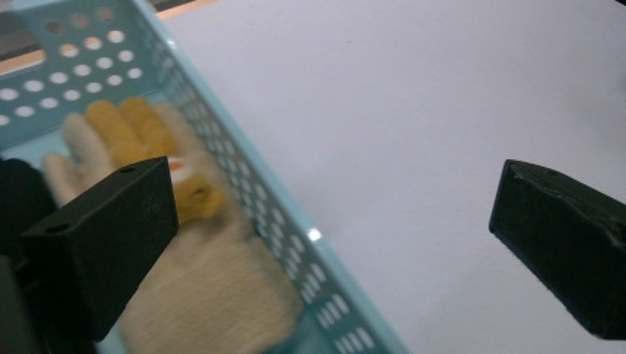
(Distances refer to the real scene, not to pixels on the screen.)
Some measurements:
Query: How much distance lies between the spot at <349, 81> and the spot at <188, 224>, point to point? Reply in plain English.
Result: About 7.6 in.
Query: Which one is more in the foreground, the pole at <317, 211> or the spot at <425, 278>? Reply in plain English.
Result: I don't see the pole anywhere in the frame.
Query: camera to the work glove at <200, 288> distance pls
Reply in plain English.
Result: 6.4 in.
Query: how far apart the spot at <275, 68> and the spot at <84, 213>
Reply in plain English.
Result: They're about 10.0 in apart.
